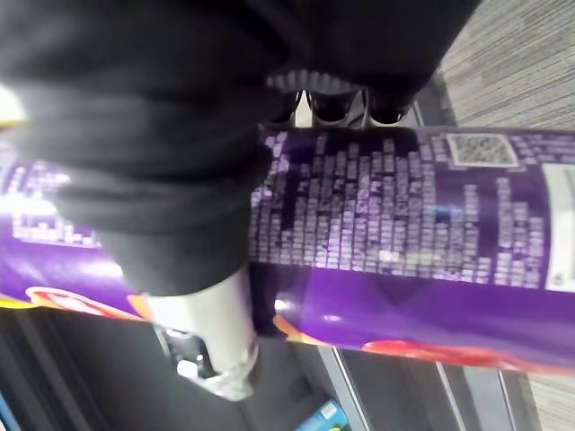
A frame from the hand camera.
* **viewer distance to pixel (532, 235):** 6.8 centimeters.
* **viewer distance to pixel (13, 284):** 9.1 centimeters.
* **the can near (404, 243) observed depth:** 7.4 centimeters.
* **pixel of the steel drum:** Not in the image.
